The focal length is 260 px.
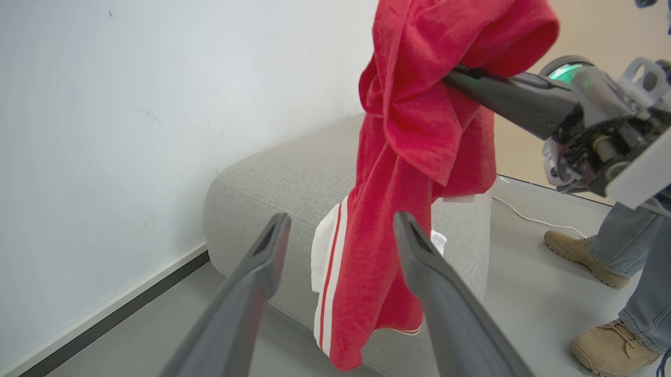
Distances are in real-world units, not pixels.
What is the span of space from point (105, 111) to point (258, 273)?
1.758 feet

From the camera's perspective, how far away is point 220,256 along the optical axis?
551 millimetres

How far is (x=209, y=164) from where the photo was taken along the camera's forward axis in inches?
25.41

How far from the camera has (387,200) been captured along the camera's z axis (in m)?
0.163

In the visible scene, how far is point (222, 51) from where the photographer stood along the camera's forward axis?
1.876 ft

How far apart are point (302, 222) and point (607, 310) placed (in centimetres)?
93.7

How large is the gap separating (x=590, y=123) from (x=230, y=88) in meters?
0.675

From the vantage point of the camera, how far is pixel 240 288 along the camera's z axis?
7.0cm

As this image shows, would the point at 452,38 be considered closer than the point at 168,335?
Yes

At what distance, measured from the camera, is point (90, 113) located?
405 mm

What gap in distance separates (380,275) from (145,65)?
21.70 inches

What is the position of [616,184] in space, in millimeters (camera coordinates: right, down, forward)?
(143, -8, 123)

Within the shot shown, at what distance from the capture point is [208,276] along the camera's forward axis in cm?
69.7

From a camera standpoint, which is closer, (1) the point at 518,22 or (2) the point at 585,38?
(1) the point at 518,22

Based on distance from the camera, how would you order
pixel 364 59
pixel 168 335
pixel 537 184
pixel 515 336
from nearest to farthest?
pixel 168 335 → pixel 515 336 → pixel 364 59 → pixel 537 184

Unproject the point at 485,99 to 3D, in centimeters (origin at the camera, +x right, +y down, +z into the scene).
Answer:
(8.6, -5.8, 14.5)

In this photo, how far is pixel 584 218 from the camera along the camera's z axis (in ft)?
3.651

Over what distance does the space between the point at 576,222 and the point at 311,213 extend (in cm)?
127.4

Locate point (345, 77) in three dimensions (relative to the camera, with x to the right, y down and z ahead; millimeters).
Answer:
(45, -526, 1086)

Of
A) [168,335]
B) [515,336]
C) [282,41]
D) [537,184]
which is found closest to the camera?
[168,335]

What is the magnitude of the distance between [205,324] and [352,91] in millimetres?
1247

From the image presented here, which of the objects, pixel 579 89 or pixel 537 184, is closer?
pixel 579 89

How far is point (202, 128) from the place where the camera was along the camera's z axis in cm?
59.3
